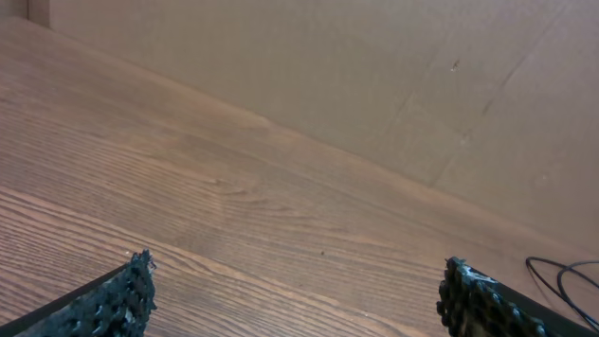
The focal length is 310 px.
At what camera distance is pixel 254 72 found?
1.905ft

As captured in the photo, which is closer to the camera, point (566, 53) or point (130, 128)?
point (130, 128)

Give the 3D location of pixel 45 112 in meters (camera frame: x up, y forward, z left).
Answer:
(0.069, 0.378, 0.314)

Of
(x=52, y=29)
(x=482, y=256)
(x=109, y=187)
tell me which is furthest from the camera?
(x=52, y=29)

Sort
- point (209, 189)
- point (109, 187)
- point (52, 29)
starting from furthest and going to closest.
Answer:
point (52, 29) → point (209, 189) → point (109, 187)

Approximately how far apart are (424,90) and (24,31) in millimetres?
715

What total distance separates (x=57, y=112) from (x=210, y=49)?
27.5 centimetres

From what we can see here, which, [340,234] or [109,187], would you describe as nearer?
[109,187]

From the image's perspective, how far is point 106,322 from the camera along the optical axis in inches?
2.98

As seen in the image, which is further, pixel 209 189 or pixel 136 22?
pixel 136 22

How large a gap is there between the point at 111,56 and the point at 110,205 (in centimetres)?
41.3

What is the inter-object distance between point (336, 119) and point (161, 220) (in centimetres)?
39.7

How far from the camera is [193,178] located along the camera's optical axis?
1.253 feet

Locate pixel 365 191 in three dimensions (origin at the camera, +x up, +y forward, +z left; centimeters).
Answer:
(-4.0, 52.4, -11.2)

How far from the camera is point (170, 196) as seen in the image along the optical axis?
13.46 inches

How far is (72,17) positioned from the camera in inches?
22.21

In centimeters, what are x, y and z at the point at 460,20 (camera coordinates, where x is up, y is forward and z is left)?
(25.1, 51.5, -27.2)

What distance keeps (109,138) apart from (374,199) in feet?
1.30

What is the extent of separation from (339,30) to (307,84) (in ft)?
0.36

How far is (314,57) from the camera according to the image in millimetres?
560

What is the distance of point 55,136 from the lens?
349mm

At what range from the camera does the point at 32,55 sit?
47.6 cm

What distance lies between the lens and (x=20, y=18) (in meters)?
0.57
